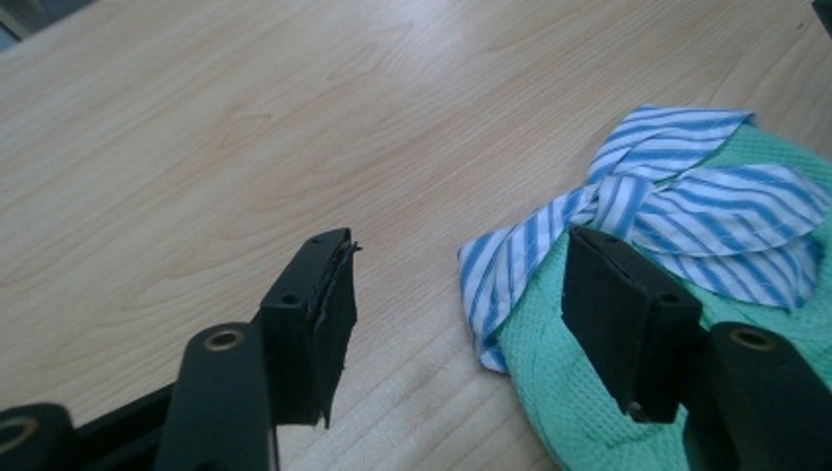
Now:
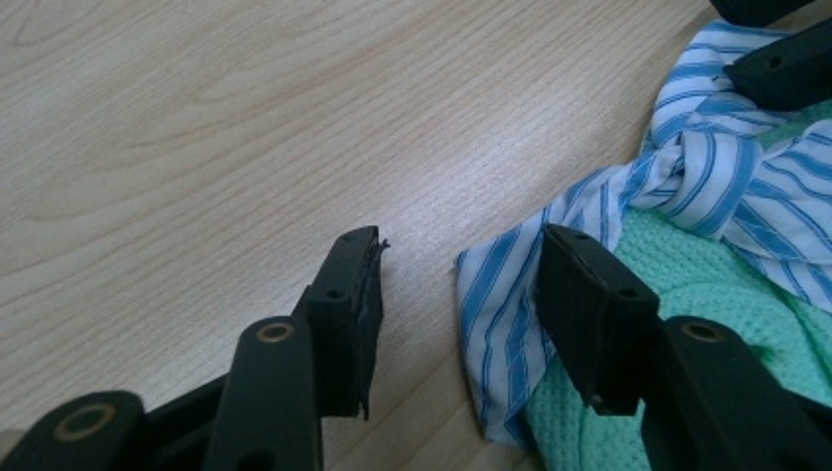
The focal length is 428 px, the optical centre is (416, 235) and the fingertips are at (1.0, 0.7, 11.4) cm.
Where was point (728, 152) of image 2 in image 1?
[627, 187]
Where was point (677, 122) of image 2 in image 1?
[606, 169]
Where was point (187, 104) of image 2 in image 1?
[308, 175]
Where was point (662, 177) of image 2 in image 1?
[587, 201]
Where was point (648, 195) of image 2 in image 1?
[581, 212]
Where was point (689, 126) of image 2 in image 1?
[613, 173]
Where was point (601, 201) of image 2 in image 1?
[549, 214]
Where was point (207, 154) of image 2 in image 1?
[318, 202]
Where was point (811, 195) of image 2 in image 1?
[684, 212]
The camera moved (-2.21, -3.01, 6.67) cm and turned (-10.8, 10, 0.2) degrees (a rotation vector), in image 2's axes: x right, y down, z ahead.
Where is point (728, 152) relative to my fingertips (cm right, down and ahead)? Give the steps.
Match in image 1: (627, 187)
Lens distortion: small
Without the rotation = (627, 187) rotated by (10.8, -10, -0.2) degrees = (546, 108)
Shift in x = 546 - 728 = -182 px
Pixels from centre = 546 - 416 = 130 px
Depth = (focal length · move right - pixels from centre · move ahead) / shift = (428 · (-2.21) - 130 · 6.67) / (-182) = (-945.88 - 867.1) / (-182) = -1812.98 / (-182) = 10.0 cm
Right of the camera ≈ 7.4 cm
Down from the camera ≈ -2.0 cm
From the fingertips = (right, down, depth) - fingertips = (7.4, -2.0, 10.0) - (1.0, 0.7, 11.4) = (6.4, -2.7, -1.4) cm
Would the fingertips close on that exact spot? no
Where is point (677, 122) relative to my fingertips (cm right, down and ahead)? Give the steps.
Match in image 1: (606, 169)
Lens distortion: small
Without the rotation = (606, 169) rotated by (10.8, -10, -0.2) degrees = (528, 89)
Shift in x = 528 - 677 = -149 px
Pixels from centre = 528 - 416 = 112 px
Depth = (focal length · move right - pixels from centre · move ahead) / shift = (428 · (-2.21) - 112 · 6.67) / (-149) = (-945.88 - 747.04) / (-149) = -1692.92 / (-149) = 11.4 cm
Right of the camera = (x - centre x) · depth / focal length = (677 - 416) · 11.4 / 428 = 7.0 cm
Down from the camera = (y - centre y) · depth / focal length = (122 - 235) · 11.4 / 428 = -3.0 cm
From the fingertips = (right, down, depth) - fingertips = (7.0, -3.0, 11.4) - (1.0, 0.7, 11.4) = (6.0, -3.7, 0.0) cm
Would the fingertips close on that exact spot? no
